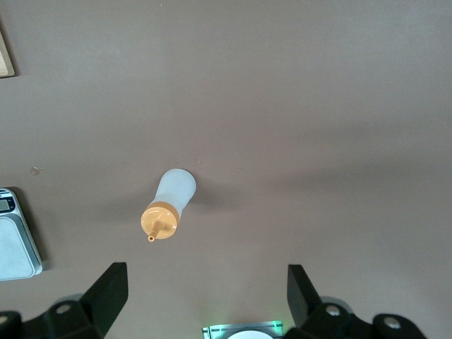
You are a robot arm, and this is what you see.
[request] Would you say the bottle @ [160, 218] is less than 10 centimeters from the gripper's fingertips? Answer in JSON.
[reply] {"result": false}
